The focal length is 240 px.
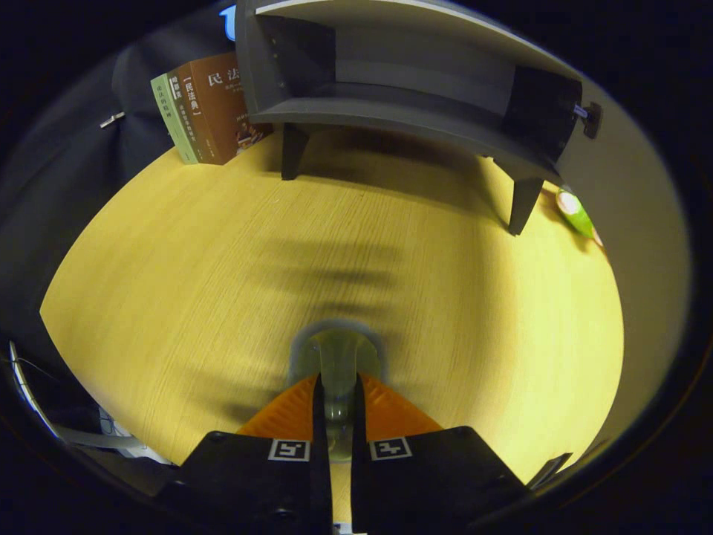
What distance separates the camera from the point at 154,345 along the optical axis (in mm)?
178

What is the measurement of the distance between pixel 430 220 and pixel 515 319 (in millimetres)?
164

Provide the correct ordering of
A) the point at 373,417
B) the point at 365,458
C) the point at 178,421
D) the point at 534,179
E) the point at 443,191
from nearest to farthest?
the point at 365,458 < the point at 373,417 < the point at 178,421 < the point at 534,179 < the point at 443,191

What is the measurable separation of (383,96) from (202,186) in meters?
0.312

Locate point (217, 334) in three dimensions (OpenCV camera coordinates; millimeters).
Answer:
(-129, 72, 194)

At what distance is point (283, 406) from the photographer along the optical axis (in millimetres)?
97

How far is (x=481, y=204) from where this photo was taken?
12.07 inches

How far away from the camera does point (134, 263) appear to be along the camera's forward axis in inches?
9.05

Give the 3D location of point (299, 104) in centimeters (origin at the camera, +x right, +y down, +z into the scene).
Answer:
(-6.3, -22.7, 22.4)

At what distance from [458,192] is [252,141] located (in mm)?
388

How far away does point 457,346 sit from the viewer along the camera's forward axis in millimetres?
199

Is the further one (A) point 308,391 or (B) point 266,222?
(B) point 266,222

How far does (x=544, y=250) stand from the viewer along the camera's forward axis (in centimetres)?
27.1

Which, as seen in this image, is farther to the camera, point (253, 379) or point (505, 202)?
point (505, 202)

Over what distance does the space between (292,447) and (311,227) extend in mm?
242

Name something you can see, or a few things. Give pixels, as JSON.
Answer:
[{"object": "grey cabinet", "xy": [392, 111]}]

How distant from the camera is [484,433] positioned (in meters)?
0.150

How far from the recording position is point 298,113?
0.209 metres
